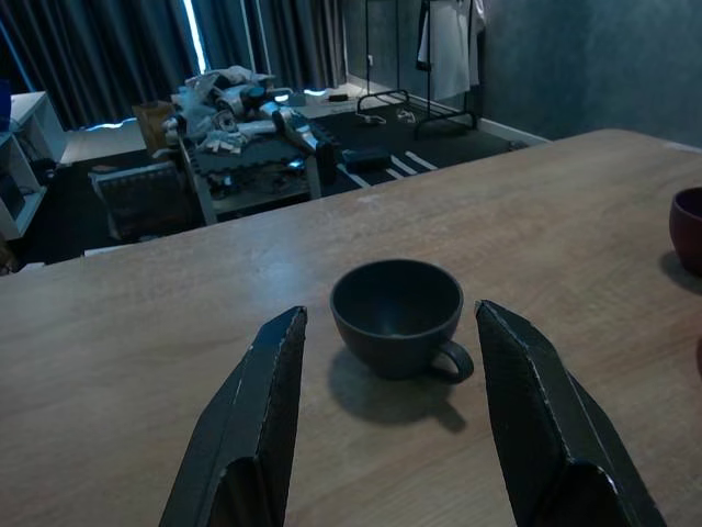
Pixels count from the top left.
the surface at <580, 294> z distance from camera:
0.402 m
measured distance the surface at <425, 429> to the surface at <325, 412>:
0.070 m
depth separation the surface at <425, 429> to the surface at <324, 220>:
0.272 m
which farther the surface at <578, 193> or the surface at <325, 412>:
The surface at <578, 193>
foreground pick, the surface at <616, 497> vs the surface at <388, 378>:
The surface at <616, 497>
